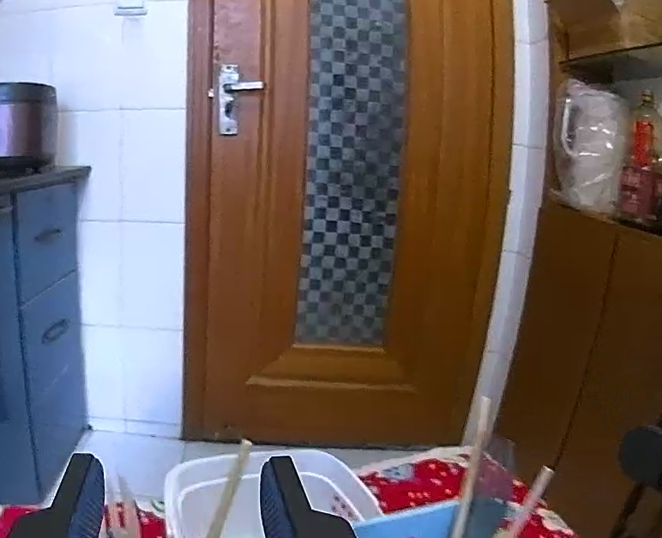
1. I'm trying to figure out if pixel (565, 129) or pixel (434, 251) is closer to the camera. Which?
pixel (565, 129)
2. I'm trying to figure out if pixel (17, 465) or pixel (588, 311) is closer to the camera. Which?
pixel (17, 465)
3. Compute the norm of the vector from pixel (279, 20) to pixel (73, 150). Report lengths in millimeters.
631
